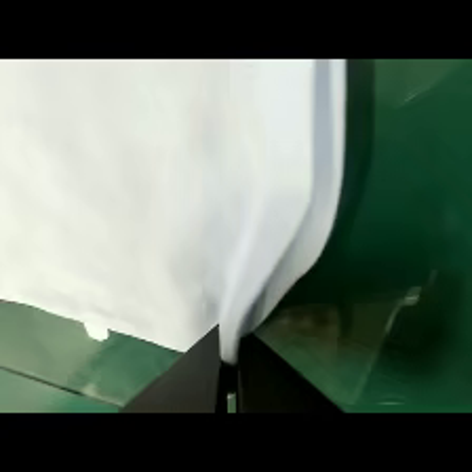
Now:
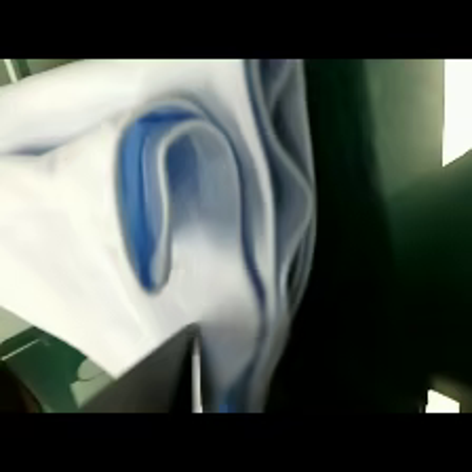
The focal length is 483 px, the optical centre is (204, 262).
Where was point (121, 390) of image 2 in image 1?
on the gripper
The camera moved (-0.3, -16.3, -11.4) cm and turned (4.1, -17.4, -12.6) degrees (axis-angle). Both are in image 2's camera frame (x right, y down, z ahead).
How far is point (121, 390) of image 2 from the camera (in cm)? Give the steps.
In image 1: it moves with the camera, so can't triangulate
Depth ≈ 11.4 cm
